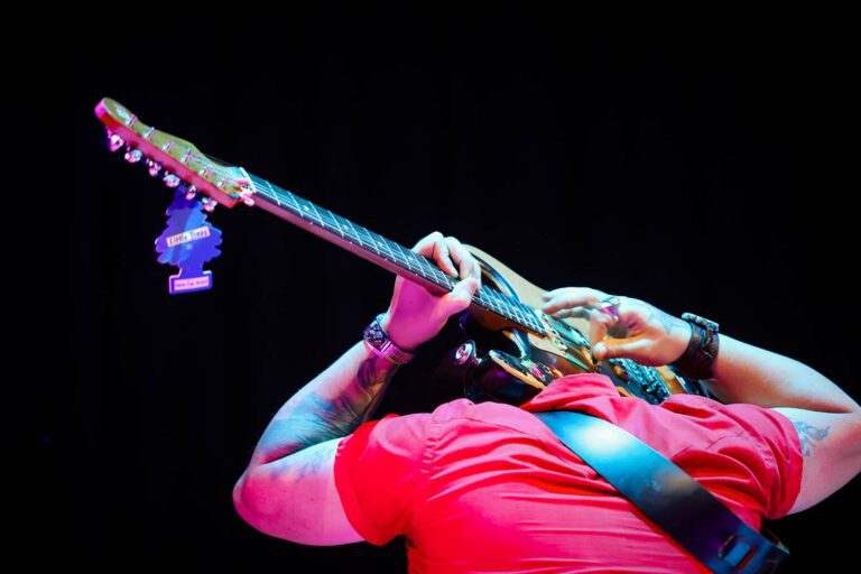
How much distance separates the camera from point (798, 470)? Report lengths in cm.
Point (798, 470) sits about 96 cm away.
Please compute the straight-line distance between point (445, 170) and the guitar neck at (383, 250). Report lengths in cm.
approx 54 cm
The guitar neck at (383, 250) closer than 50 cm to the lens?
No.
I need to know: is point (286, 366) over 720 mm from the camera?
Yes.
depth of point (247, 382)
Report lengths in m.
Maybe 1.43 m.
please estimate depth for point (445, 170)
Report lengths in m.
I'd estimate 1.53 m.
